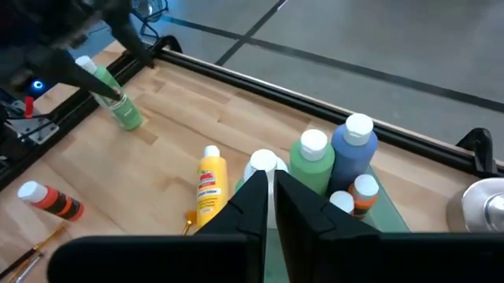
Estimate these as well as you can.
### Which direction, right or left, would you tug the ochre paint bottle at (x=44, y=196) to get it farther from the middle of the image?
left

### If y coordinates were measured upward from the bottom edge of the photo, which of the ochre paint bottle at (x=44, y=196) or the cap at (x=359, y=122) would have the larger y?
the cap

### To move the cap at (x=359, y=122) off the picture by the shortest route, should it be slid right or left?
right

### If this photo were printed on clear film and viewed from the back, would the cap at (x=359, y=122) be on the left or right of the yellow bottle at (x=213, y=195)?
left

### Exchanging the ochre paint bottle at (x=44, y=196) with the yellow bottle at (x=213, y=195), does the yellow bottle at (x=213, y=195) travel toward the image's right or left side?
left

